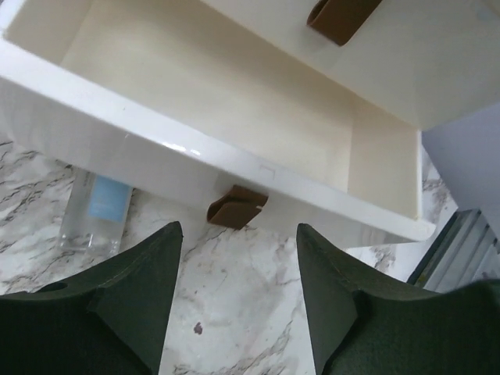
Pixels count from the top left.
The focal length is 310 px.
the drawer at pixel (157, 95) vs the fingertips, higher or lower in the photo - higher
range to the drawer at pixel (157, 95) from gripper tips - 0.114 meters
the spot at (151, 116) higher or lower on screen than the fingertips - higher
